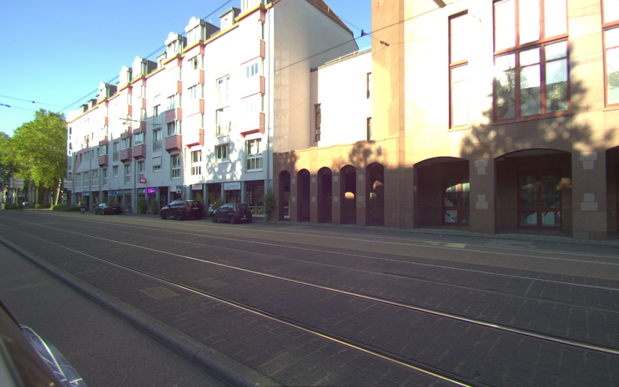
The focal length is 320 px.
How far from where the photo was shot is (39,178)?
6370cm

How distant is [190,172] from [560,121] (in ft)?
93.0

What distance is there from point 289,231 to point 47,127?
66.6m

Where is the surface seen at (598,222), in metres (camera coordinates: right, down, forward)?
(10.98, 1.09, 12.03)

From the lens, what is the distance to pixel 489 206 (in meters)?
14.4

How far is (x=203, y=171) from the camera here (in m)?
29.7

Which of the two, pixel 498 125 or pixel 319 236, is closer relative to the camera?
pixel 319 236

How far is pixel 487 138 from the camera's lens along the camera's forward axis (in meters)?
14.5

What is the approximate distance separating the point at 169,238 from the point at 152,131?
99.9 ft

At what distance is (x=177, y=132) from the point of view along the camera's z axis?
32374mm

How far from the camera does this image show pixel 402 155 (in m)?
17.0

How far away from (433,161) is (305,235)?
10.3 m

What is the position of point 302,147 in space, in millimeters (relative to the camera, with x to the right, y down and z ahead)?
(-177, -2961, 21728)

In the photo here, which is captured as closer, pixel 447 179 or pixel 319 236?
pixel 319 236

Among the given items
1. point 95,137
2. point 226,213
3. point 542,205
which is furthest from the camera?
point 95,137

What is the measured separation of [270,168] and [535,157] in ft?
53.0

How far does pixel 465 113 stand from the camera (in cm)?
1538

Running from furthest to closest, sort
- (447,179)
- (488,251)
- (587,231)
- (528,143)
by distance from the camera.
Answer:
(447,179) > (528,143) > (587,231) > (488,251)

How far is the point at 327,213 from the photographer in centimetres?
2566

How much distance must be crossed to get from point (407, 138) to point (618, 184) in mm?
9069

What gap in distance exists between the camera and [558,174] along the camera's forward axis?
50.7ft

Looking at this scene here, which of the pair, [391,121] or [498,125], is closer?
[498,125]

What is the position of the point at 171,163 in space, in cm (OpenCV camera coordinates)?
(-1419, -296, 3427)
